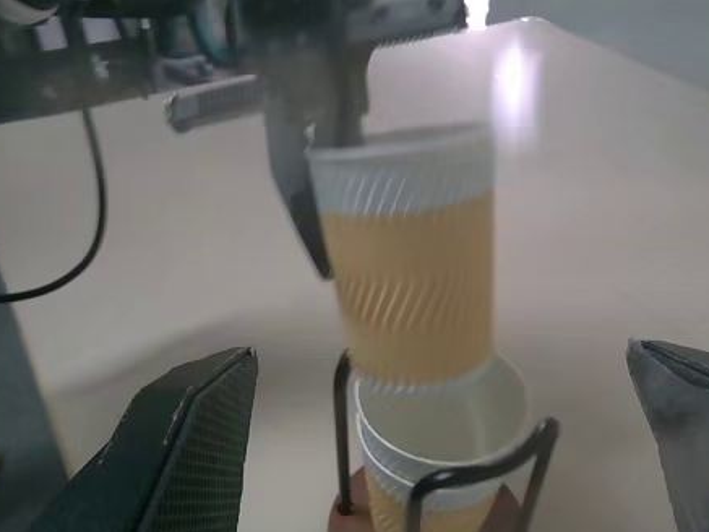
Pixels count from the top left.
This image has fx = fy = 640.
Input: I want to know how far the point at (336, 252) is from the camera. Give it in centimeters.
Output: approximately 21.8cm
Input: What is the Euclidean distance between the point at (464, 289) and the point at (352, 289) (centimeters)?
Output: approximately 3.8cm
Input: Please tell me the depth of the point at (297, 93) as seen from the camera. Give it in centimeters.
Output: approximately 22.5cm
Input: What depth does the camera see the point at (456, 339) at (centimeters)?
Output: approximately 22.4cm
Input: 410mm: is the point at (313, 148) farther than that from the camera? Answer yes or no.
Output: no
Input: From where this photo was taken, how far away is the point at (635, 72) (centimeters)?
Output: approximately 85.4cm
